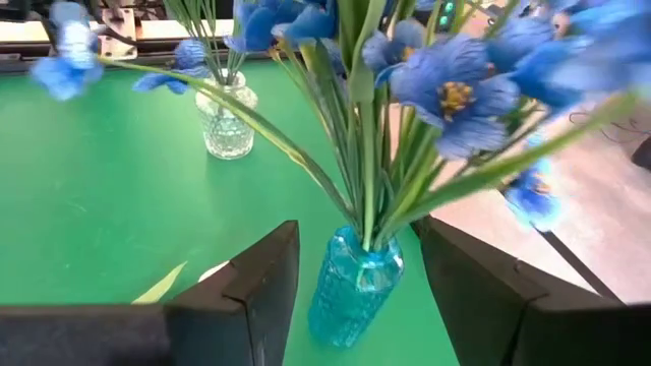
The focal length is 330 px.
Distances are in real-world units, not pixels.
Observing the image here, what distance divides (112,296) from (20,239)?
11.6cm

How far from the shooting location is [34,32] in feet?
1.741

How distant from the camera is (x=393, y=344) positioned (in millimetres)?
296

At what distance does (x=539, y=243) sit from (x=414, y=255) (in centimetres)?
17.3

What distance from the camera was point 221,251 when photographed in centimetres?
33.5

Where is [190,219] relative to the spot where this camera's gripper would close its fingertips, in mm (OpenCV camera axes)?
(-153, 23, 246)

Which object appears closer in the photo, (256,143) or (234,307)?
(234,307)

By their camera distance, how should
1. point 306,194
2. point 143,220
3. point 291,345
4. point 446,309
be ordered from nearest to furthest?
point 446,309 → point 291,345 → point 143,220 → point 306,194

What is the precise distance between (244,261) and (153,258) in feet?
0.960

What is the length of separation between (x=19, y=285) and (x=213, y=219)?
171 millimetres

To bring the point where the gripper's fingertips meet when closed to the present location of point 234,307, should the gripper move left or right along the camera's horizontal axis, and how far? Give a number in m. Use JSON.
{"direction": "left", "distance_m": 0.025}

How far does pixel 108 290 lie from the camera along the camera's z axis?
0.293 meters

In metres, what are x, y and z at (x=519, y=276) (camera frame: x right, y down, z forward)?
(0.041, 0.020, 0.067)

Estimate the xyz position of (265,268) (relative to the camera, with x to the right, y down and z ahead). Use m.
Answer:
(-0.012, 0.019, 0.070)

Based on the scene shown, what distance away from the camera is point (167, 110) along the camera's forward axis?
18.67 inches

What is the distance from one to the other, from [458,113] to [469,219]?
35.4cm

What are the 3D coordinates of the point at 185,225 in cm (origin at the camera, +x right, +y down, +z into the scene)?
(-14.6, 4.8, 34.9)

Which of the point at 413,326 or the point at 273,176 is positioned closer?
the point at 413,326

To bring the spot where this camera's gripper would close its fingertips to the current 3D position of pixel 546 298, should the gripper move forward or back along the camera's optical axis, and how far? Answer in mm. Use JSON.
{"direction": "back", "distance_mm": 50}

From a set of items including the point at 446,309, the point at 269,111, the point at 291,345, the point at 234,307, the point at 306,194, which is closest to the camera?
the point at 234,307

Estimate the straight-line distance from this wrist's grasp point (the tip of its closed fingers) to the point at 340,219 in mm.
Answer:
277

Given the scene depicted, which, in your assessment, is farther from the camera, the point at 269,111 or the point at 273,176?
the point at 269,111

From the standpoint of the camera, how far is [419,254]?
0.365 m

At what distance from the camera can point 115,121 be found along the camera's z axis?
442 millimetres

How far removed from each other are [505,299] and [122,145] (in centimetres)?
45.9

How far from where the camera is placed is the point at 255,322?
0.062 meters

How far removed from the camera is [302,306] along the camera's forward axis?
30.6 cm
